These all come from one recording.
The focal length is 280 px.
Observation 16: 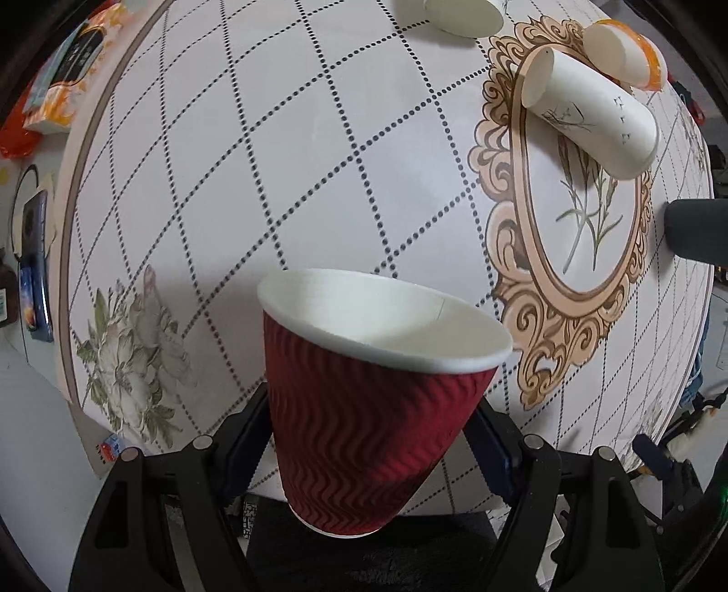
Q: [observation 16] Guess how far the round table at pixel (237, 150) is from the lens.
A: ~5.0 inches
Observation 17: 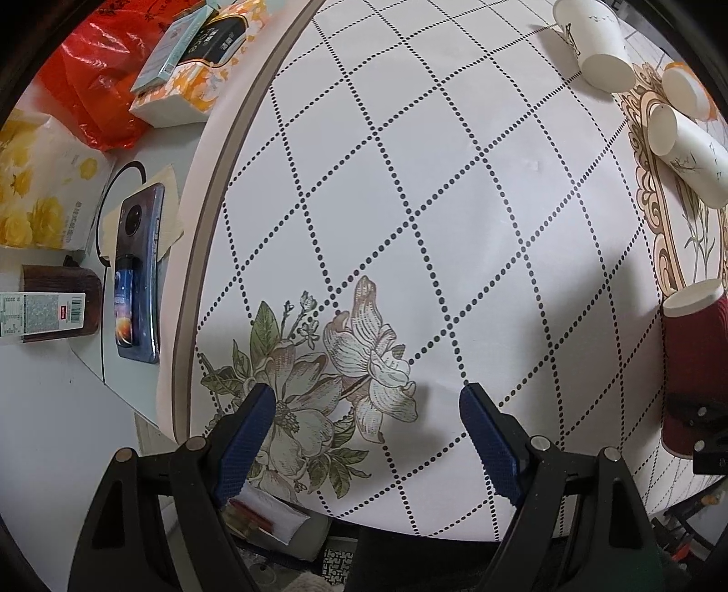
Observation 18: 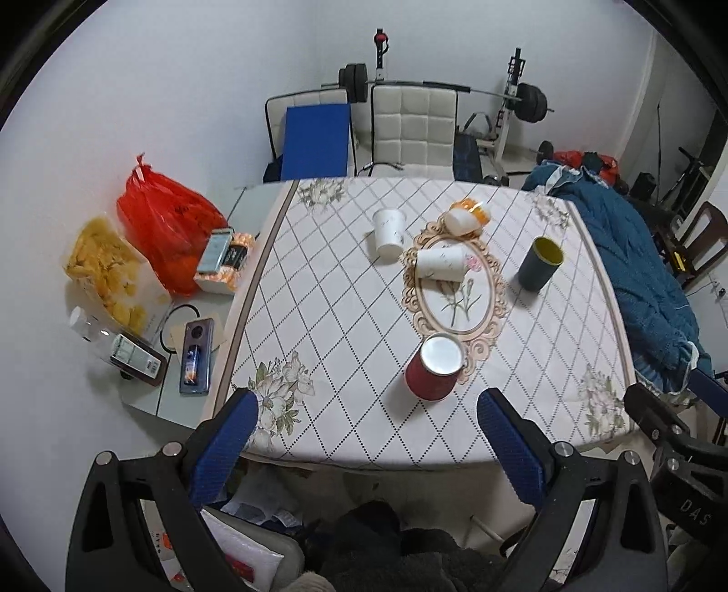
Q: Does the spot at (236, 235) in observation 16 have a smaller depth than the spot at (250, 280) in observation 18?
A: yes
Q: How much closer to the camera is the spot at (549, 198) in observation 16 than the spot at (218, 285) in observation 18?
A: 15.6 inches
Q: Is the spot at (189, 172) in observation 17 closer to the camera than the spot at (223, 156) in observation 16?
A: no
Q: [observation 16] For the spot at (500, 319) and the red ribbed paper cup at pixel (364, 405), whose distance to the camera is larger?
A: the spot at (500, 319)
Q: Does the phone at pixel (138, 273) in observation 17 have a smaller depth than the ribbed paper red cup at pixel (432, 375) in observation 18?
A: yes
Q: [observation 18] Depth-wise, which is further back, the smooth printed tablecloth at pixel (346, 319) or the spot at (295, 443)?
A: the smooth printed tablecloth at pixel (346, 319)
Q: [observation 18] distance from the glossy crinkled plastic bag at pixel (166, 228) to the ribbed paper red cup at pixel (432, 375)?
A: ~23.8 inches
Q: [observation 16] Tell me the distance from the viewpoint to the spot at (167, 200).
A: ~5.1 inches
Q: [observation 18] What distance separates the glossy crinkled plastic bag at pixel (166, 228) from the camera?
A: ~19.1 inches
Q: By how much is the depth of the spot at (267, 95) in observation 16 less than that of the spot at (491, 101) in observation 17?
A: 0.9 inches
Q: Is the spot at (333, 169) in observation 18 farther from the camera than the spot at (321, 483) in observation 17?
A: yes
